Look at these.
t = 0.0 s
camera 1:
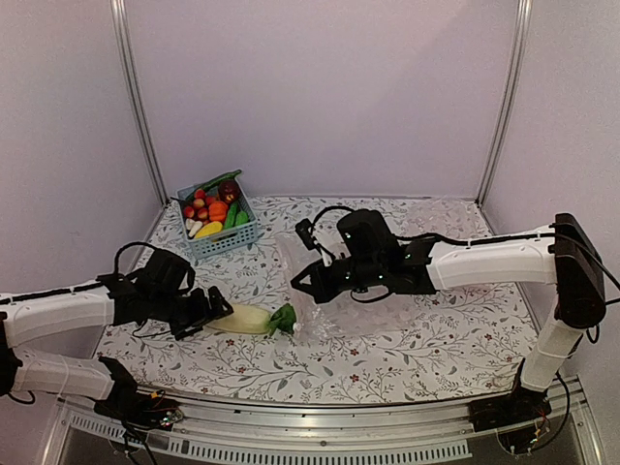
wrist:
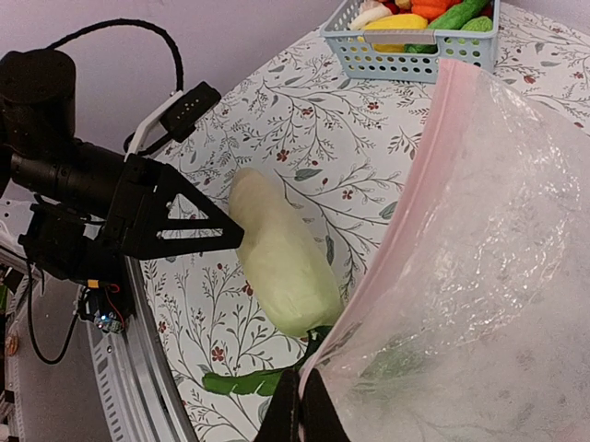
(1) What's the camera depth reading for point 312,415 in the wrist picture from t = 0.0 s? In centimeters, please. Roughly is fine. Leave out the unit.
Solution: 7
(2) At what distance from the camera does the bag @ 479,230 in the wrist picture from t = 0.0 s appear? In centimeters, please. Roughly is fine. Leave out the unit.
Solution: 23
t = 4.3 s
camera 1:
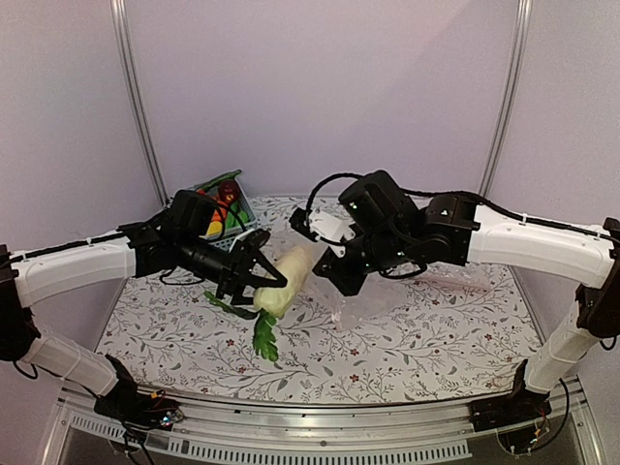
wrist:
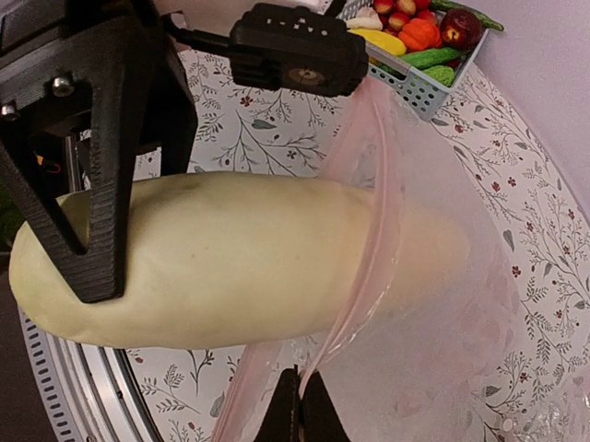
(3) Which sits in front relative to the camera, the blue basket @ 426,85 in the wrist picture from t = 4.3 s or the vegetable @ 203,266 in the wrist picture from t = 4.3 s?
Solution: vegetable
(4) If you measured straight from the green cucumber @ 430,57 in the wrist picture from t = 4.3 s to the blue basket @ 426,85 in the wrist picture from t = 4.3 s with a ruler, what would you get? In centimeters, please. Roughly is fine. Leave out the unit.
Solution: 10
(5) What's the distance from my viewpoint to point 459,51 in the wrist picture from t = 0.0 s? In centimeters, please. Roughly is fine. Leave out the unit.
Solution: 27
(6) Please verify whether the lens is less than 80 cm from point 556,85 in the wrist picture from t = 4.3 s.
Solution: Yep
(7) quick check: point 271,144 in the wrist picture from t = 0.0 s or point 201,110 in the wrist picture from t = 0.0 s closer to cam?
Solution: point 201,110 in the wrist picture from t = 0.0 s
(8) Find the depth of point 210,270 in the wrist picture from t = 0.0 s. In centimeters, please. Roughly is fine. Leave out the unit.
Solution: 34
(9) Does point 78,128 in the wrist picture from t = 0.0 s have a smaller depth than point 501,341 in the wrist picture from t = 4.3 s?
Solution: Nope
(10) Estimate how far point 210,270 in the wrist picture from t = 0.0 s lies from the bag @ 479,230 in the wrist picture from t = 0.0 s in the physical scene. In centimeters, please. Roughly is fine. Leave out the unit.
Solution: 28
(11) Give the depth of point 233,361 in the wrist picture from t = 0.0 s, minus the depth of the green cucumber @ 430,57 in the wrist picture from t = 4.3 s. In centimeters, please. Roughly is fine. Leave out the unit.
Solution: -14
